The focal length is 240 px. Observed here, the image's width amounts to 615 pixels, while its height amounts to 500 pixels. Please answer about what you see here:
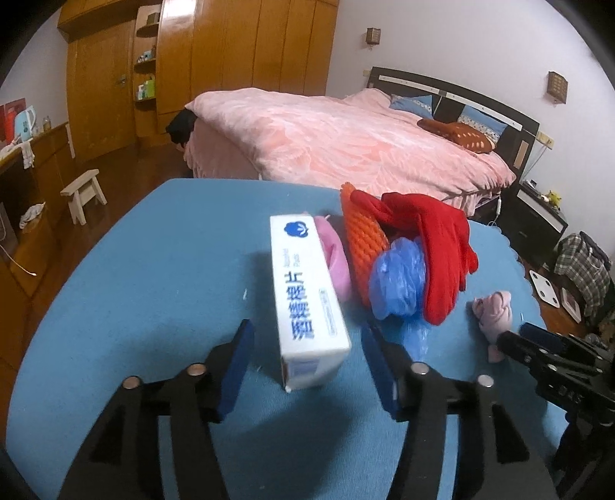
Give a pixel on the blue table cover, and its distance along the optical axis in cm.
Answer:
[153, 269], 18.5 cm

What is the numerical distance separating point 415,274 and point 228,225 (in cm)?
19.2

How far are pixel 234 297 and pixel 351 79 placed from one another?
10.852 ft

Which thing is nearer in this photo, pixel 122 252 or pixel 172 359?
pixel 172 359

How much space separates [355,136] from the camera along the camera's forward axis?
504mm

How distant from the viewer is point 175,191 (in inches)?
11.53

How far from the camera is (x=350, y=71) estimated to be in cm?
229.3

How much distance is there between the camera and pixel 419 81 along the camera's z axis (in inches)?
64.91

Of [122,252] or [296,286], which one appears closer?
[296,286]

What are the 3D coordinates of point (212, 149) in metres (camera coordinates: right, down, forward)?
(-0.380, -0.450, 0.813)

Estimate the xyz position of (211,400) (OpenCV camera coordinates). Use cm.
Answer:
(-3.0, 4.4, 6.0)

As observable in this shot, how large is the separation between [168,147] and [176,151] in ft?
0.899

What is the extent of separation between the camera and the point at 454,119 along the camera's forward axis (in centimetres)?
147.9

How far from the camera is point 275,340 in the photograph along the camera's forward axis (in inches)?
6.09

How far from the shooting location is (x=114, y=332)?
5.21 inches

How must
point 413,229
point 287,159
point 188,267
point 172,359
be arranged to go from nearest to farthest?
point 172,359 < point 413,229 < point 188,267 < point 287,159

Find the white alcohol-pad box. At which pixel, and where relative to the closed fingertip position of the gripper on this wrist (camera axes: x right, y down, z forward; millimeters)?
(305, 304), offset (-1, -14, -15)

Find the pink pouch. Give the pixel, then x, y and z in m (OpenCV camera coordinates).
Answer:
(336, 250), at (0.021, -0.008, 0.171)

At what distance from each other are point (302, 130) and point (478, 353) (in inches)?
19.75

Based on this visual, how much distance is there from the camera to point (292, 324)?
0.350ft
